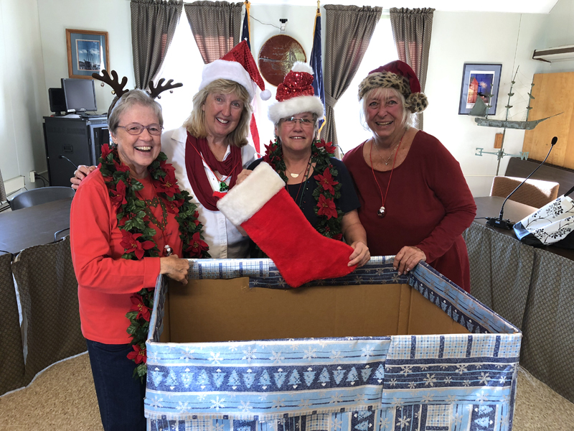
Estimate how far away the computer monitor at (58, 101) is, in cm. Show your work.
Endpoints: (55, 87), (59, 115)
Actual size ≈ 32.1 cm
Apparent size = √((59 − 55)² + (115 − 87)²) = 28 px
Focal length ≈ 410 px
Distance from the camera = focal length × actual size / apparent size = 410 × 32.1 / 28 = 470.0 cm
